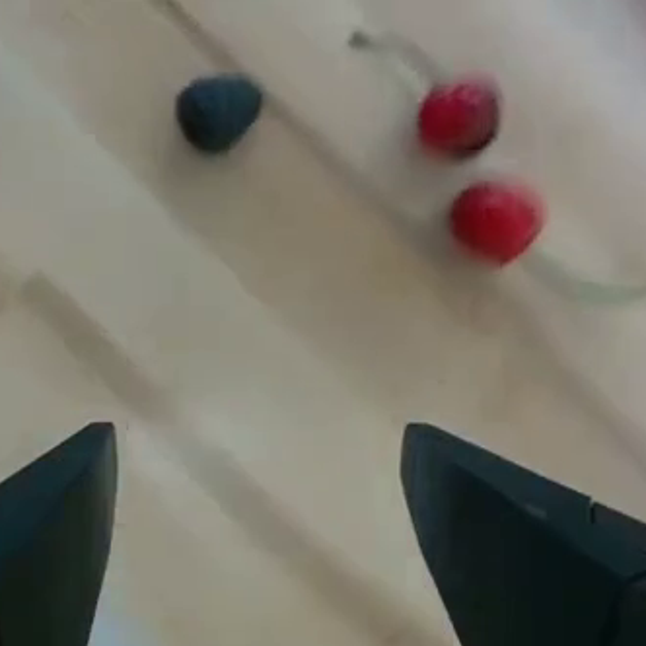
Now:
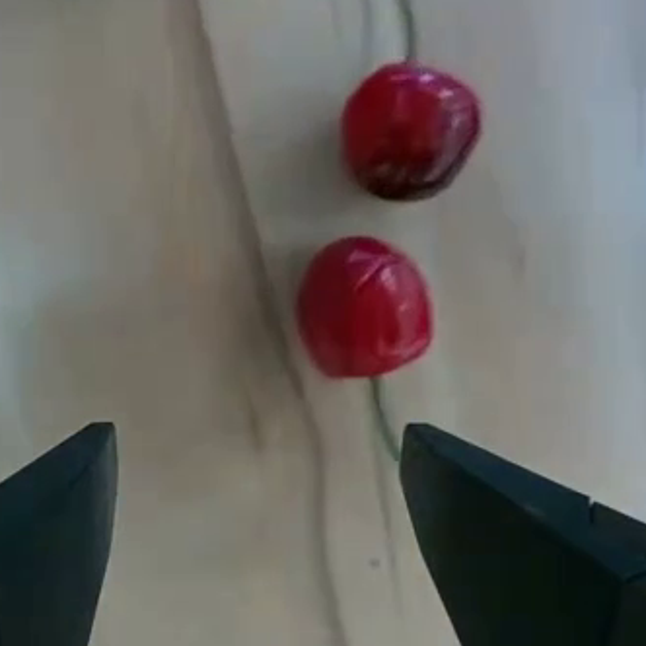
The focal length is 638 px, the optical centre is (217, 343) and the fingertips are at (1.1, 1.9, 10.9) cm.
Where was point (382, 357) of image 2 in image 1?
[520, 240]
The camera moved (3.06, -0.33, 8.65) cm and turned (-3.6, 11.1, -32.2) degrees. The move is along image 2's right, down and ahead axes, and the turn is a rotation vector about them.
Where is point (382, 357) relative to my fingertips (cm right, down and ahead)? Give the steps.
In image 1: (520, 240)
Lens distortion: small, but the parallax is too slight for a reliable depth
Estimated depth ≈ 11.2 cm
Right of the camera = (x - centre x) * depth / focal length = (382 - 217) * 11.2 / 638 = 2.9 cm
Down from the camera = (y - centre y) * depth / focal length = (357 - 343) * 11.2 / 638 = 0.2 cm
From the fingertips = (right, down, depth) - fingertips = (2.9, 0.2, 11.2) - (1.1, 1.9, 10.9) = (1.8, -1.7, 0.3) cm
If I closed now, would that point be between the fingertips? maybe
